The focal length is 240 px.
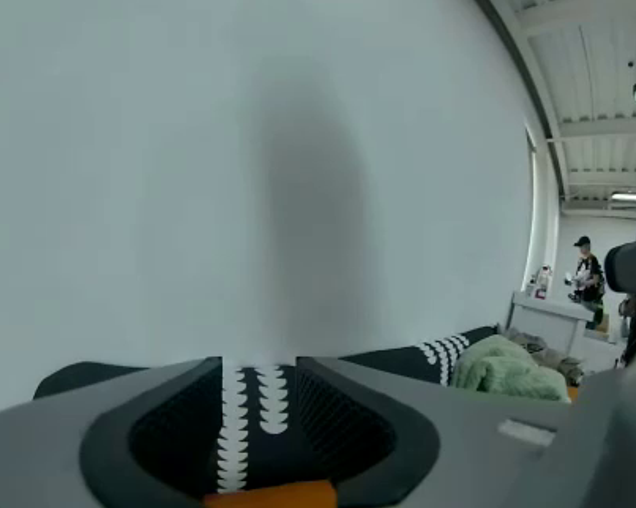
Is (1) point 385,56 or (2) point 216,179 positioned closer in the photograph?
(2) point 216,179

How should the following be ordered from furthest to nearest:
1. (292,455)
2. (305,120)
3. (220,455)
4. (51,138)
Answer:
(305,120)
(292,455)
(220,455)
(51,138)

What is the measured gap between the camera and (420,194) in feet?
1.961

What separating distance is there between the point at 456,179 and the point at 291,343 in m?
0.694

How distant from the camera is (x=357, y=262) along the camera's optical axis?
48.5cm

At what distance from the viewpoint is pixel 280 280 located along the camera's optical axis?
0.384 meters

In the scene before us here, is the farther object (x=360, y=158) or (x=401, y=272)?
(x=401, y=272)

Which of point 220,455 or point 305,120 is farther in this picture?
point 305,120

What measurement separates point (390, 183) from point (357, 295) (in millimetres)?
255

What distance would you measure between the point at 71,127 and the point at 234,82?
243 mm

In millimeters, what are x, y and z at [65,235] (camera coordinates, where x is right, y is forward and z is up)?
(-305, 190, 21)

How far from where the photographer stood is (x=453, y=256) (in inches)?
28.88

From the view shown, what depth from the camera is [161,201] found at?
26.3 cm

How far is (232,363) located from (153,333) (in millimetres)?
134

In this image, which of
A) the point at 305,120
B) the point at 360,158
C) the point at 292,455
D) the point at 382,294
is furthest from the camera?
the point at 382,294

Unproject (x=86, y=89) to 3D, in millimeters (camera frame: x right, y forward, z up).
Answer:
(-287, 176, 221)

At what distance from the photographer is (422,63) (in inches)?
23.36

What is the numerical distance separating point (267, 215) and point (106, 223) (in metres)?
0.230

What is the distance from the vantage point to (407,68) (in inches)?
21.71

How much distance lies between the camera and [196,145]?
281 millimetres

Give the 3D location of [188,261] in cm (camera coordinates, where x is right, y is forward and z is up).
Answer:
(-17.6, 29.3, -1.1)

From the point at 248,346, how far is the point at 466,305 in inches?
32.34

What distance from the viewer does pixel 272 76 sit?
336 mm
